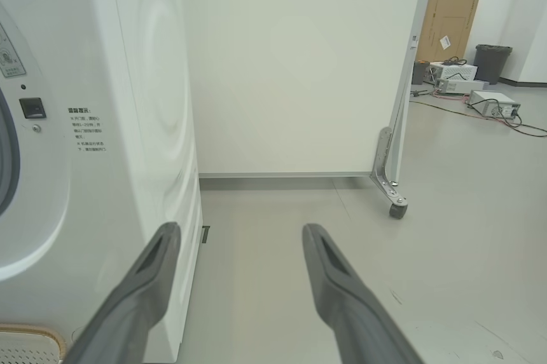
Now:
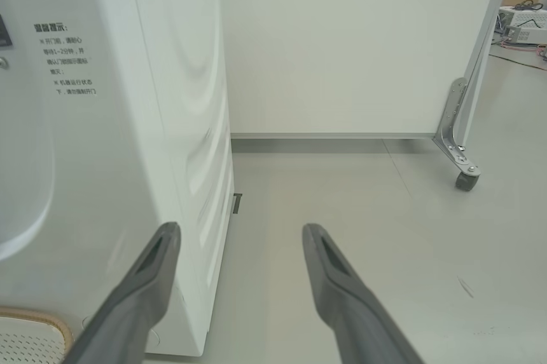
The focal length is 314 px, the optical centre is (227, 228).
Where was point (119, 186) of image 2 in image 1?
[116, 215]
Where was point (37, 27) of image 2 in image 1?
[70, 110]
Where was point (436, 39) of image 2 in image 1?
[364, 98]
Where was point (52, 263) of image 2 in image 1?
[53, 280]
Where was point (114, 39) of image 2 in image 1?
[121, 118]
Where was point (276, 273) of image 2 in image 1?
[241, 292]
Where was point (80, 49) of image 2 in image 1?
[97, 124]
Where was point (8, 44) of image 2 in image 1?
[43, 116]
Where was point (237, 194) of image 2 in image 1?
[205, 226]
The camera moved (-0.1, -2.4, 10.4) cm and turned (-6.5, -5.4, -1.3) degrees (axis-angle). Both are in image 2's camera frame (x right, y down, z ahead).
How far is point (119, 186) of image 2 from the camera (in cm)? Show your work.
Same point in image 1: (116, 215)
Lens distortion: small
With the camera's turn undone = (116, 215) rotated by (6.5, 5.4, 1.3) degrees = (148, 178)
Disparity in x = 148 - 119 = 29 px
Pixels from centre = 148 - 227 = -79 px
Depth = (focal length × move right - pixels from centre × move ahead) / disparity = (314 × (-0.1) - (-79) × 10.4) / 29 = (-31.4 - (-821.6)) / 29 = 790.2 / 29 = 27.2 cm
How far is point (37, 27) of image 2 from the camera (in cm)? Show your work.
Same point in image 1: (70, 110)
Lens distortion: small
With the camera's turn undone = (70, 110) rotated by (6.5, 5.4, 1.3) degrees = (102, 70)
Disparity in x = 102 - 37 = 65 px
Pixels from centre = 102 - 227 = -125 px
Depth = (focal length × move right - pixels from centre × move ahead) / disparity = (314 × (-0.1) - (-125) × 10.4) / 65 = (-31.4 - (-1300)) / 65 = 1268.6 / 65 = 19.5 cm
